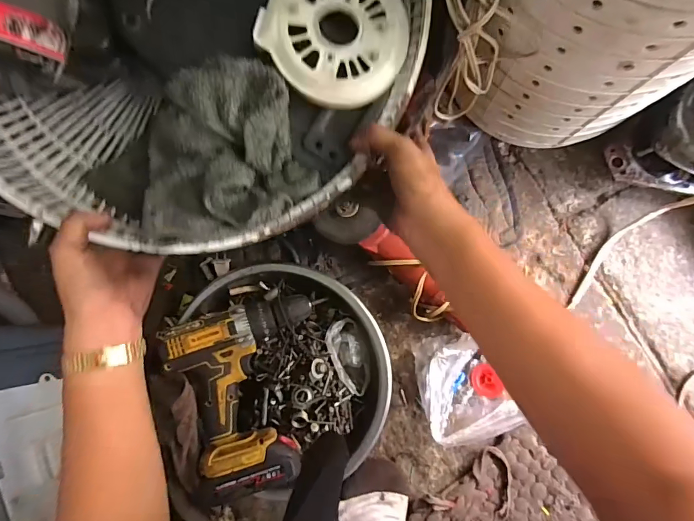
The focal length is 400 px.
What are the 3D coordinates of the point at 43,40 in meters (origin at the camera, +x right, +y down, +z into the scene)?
(-0.256, -0.186, 0.336)

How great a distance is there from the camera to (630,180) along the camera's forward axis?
540mm

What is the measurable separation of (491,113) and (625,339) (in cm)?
36.2

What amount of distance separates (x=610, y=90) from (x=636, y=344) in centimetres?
36.1

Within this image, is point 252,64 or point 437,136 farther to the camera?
point 437,136

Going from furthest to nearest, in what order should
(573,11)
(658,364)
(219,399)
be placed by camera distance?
(658,364) > (219,399) > (573,11)

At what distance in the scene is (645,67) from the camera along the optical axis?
33.5 centimetres

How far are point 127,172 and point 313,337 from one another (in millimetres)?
288

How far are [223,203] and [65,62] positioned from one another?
18.6cm

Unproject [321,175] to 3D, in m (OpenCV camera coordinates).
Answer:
(-0.024, -0.078, 0.369)

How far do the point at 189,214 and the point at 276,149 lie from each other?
0.303ft

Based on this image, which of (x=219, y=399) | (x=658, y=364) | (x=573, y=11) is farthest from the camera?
(x=658, y=364)

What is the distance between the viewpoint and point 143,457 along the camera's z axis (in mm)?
335

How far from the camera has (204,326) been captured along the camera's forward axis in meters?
0.50

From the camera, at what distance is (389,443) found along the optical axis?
0.59 metres

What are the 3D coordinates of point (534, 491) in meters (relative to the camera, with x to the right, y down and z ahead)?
(0.256, 0.317, 0.556)

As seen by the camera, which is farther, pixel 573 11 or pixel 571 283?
pixel 571 283

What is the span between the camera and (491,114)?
0.51 meters

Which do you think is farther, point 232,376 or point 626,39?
point 232,376

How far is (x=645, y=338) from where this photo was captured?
0.56 meters

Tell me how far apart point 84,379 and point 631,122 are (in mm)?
678

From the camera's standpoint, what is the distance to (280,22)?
0.33m

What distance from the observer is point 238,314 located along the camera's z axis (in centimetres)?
50.6
